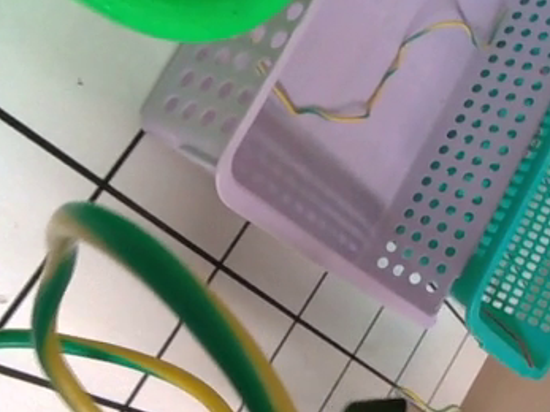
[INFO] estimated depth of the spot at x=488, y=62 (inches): 19.6
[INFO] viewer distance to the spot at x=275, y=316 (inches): 17.6
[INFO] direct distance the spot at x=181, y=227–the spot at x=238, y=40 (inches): 4.7
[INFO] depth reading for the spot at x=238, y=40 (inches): 11.6
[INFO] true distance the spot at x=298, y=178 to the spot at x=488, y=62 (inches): 8.0
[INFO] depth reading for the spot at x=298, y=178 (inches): 16.3
